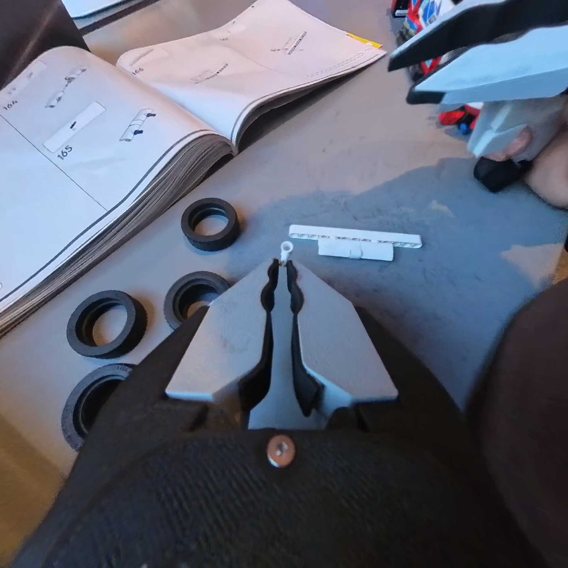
depth at pixel <363, 15> (cm): 34
farther object (pixel <266, 290> | pixel <437, 293>): pixel <437, 293>
pixel <360, 6> depth value (cm): 35
deeper object, pixel <101, 168> vs pixel <80, 564>: pixel <101, 168>
pixel <455, 274>–pixel <80, 564> distance (cm): 22
